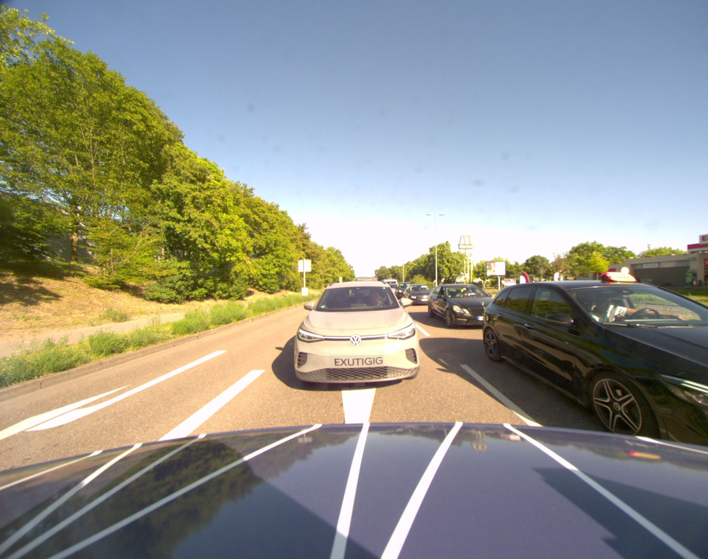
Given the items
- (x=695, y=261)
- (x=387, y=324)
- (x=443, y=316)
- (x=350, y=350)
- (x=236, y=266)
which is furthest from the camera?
(x=695, y=261)

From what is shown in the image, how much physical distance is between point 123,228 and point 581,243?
81875mm

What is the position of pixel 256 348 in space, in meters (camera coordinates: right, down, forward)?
(-2.72, 1.93, 7.75)

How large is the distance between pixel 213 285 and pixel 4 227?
908 centimetres

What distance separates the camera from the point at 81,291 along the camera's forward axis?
41.6 ft

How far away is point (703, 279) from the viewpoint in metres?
31.9

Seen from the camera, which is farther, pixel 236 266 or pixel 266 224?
pixel 266 224

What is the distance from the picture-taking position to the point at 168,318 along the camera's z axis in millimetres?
13170

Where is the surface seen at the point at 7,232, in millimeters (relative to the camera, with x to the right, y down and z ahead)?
(-12388, -1676, 10469)

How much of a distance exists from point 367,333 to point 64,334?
1083 centimetres

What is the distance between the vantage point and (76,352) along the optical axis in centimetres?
653

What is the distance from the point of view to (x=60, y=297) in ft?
37.8

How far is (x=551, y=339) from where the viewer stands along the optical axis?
10.2ft

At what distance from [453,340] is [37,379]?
339 inches

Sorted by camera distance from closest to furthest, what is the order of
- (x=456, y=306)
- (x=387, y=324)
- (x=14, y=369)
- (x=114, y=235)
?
(x=387, y=324), (x=14, y=369), (x=456, y=306), (x=114, y=235)

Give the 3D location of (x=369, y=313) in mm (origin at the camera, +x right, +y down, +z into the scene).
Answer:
(270, 587, 4635)

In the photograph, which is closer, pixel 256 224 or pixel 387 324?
pixel 387 324

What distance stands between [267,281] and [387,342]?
2706cm

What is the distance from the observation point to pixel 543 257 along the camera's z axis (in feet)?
199

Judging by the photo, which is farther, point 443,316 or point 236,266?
point 236,266

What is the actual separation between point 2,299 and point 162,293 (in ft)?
17.4

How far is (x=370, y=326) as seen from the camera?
4.13 metres

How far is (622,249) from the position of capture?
58595 millimetres
